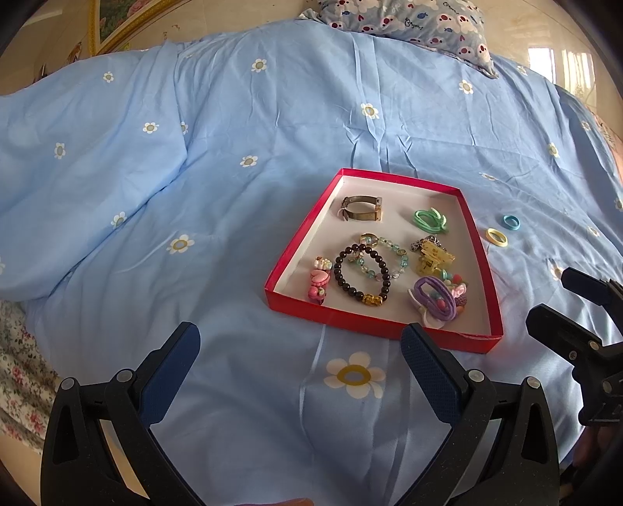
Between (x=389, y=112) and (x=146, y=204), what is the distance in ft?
2.084

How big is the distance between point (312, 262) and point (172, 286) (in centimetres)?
18.3

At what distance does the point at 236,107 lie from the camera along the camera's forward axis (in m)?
0.563

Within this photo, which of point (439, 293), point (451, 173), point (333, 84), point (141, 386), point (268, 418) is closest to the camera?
point (141, 386)

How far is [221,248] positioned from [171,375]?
0.271m

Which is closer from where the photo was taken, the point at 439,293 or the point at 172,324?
the point at 439,293

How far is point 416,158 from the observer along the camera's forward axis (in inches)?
18.77

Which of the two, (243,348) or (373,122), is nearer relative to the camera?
(243,348)

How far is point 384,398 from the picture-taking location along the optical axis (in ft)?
0.460

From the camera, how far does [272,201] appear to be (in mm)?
406

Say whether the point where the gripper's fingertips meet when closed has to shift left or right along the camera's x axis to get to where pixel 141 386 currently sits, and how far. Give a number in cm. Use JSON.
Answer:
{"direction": "left", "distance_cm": 5.0}

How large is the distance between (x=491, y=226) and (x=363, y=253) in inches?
9.33

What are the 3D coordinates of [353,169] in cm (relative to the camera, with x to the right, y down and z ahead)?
(9.0, -14.7, 38.6)

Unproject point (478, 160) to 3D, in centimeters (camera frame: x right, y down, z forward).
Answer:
(43.7, -23.5, 43.7)

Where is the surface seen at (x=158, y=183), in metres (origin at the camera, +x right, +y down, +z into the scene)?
(-0.373, -0.191, 0.534)

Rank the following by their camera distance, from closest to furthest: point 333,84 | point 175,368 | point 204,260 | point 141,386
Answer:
point 141,386 < point 175,368 < point 204,260 < point 333,84

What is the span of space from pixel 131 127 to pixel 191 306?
0.620 metres

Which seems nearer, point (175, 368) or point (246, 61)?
point (175, 368)

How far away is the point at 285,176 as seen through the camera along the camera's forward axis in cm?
49.1

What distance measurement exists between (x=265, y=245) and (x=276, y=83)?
19.06 inches

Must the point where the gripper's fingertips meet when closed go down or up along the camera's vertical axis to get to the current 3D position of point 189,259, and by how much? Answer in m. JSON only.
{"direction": "up", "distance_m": 0.029}

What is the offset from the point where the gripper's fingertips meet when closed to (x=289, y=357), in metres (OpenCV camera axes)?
(-0.009, 0.048, 0.054)

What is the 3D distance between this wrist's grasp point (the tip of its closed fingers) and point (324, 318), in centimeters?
6.8

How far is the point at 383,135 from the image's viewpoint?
1.633ft

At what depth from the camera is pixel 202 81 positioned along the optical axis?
551 millimetres

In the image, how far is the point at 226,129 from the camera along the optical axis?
1.934ft

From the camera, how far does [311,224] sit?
0.934 ft
